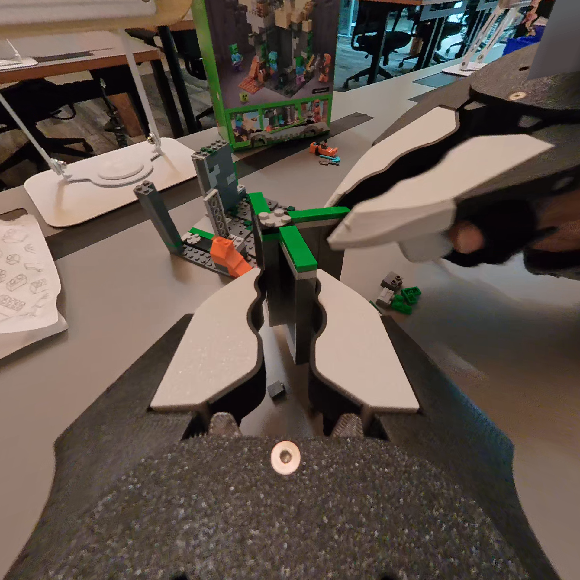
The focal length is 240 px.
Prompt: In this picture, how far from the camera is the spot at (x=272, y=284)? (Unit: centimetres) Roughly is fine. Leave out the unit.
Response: 13

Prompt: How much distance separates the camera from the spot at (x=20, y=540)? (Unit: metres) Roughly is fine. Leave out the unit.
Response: 0.13

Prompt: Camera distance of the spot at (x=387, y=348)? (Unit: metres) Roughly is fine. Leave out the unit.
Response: 0.08

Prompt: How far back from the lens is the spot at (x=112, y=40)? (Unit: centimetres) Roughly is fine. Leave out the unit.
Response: 125

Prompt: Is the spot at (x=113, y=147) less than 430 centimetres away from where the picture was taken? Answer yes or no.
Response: Yes

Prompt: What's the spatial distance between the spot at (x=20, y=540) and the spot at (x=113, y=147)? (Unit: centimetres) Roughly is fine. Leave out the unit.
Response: 266

